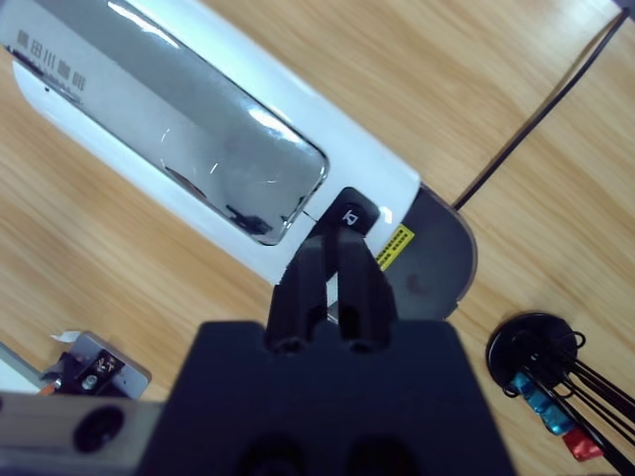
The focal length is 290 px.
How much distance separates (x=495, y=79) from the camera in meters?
0.32

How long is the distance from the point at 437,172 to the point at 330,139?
24.2cm

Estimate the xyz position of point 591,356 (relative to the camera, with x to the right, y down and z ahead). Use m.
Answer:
(0.342, 0.134, 0.370)

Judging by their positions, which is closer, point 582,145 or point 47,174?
point 582,145

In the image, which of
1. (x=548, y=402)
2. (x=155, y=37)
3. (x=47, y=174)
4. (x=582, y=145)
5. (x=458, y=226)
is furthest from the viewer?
(x=47, y=174)

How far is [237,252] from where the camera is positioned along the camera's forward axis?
150 millimetres

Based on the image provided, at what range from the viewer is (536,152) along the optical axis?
32.8 cm

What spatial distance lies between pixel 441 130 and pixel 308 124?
0.827 ft

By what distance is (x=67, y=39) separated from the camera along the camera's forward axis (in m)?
0.12

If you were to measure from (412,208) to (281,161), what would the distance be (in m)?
0.09

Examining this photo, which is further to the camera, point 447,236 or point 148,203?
point 148,203

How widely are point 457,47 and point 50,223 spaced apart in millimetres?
523

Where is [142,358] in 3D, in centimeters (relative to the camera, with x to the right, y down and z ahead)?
(-24.5, 14.2, 39.2)

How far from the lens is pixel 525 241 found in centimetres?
34.7

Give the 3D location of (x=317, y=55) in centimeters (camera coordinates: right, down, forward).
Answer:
(-1.0, -21.4, 31.9)

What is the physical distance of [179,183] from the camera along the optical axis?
13.5 cm

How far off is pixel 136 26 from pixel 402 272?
18.1 cm

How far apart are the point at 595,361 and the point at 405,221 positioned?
38.9 centimetres

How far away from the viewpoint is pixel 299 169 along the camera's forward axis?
0.13 m

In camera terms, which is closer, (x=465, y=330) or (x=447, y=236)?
(x=447, y=236)

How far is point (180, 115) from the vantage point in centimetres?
12.7

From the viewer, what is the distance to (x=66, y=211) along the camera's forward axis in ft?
1.18

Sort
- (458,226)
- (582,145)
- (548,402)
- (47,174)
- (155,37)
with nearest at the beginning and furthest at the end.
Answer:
(155,37), (458,226), (548,402), (582,145), (47,174)
